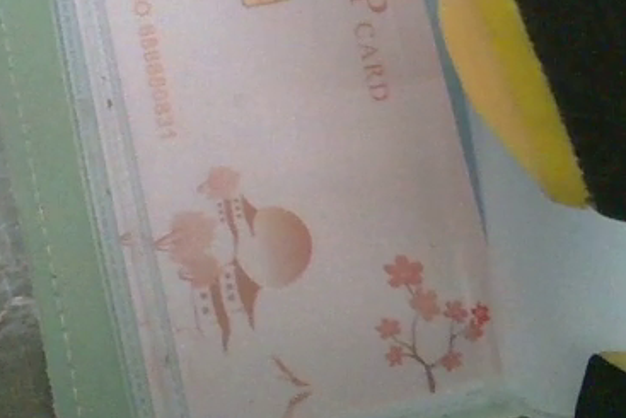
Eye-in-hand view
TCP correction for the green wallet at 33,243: Left 3.9 cm, up 0.4 cm
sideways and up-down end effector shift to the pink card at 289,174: Right 0.6 cm, up 1.8 cm
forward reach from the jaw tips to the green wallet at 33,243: 2.9 cm
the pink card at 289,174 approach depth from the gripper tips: 2.9 cm
